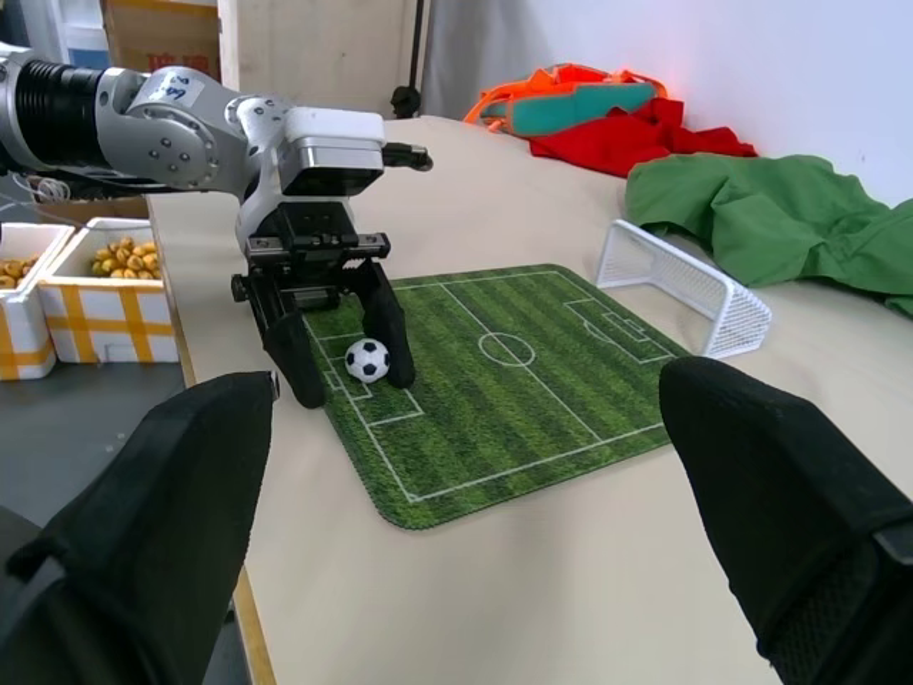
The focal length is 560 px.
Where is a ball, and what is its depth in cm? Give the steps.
Position in the image: (365, 360)
Edges: (367, 338), (367, 383)
Size in the image = 383 − 338 = 45 px
Actual size ≈ 2.3 cm
Distance = focal length × actual size ÷ size in the image = 560 × 2.3 ÷ 45 = 28.6 cm
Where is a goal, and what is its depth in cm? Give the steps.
Position in the image: (684, 284)
Edges: (605, 242), (758, 346)
Size in the image = √((758 − 605)² + (346 − 242)²) = 185 px
Actual size ≈ 13.0 cm
Distance = focal length × actual size ÷ size in the image = 560 × 13.0 ÷ 185 = 39.4 cm
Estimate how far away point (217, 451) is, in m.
0.078
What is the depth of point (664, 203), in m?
0.554
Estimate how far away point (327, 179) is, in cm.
26.7
